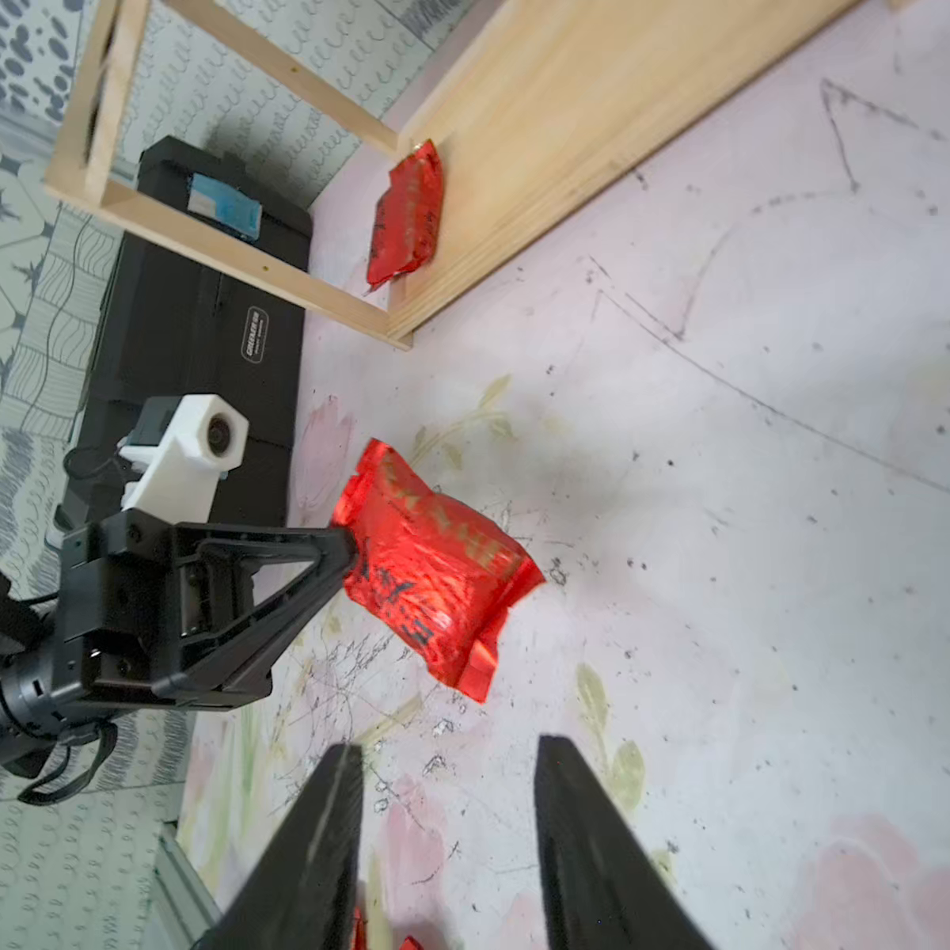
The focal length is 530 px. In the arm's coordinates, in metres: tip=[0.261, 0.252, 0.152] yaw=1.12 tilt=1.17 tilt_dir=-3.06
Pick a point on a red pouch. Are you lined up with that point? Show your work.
Red pouch: pixel (442, 575)
Going straight down, the gripper lands at: (765, 759)
Gap right in the picture: about -0.064 m
Gap up in the picture: about 0.054 m
Picture right, in the arm's axes = (cos(yaw), sin(yaw)) = (cos(1.12), sin(1.12)) = (0.436, 0.900)
Picture up, in the arm's axes = (-sin(yaw), cos(yaw)) = (-0.900, 0.436)
Move = gap right * picture right + gap up * picture up = -0.064 * (0.436, 0.900) + 0.054 * (-0.900, 0.436) = (-0.077, -0.034) m
Target = tip + move = (0.261, 0.252) + (-0.077, -0.034) = (0.184, 0.218) m
Length of the move = sqrt((-0.077)^2 + (-0.034)^2) = 0.084 m
Lined up (within 0.02 m)? 0.084 >= 0.02, so no
